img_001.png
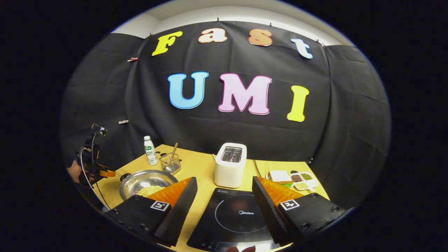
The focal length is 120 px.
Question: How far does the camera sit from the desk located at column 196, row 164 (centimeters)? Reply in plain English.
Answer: Close to 69.1 cm.

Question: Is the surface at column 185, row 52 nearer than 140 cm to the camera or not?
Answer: Yes.

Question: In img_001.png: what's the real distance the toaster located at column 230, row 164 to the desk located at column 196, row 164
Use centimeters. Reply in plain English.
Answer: Roughly 33.8 cm.

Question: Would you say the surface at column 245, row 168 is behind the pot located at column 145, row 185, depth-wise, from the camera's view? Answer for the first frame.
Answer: Yes.

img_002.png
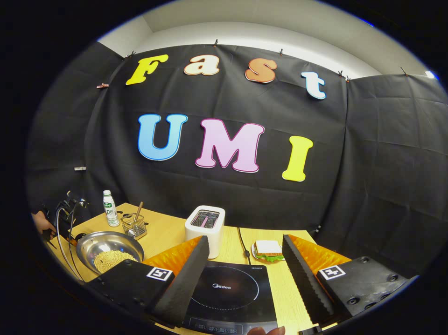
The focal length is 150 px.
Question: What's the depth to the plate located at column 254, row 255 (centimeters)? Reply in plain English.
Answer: Somewhere near 50.1 cm.

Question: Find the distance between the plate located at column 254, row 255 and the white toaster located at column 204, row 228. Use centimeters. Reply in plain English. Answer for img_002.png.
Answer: My estimate is 24.2 cm.

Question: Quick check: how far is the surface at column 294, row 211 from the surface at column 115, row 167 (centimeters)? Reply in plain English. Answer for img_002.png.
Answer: I'd say 128.1 cm.

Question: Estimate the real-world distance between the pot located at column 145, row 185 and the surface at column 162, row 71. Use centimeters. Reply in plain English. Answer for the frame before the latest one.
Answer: That's roughly 99.1 cm.

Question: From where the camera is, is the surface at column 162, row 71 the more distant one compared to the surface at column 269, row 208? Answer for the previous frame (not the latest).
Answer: Yes.

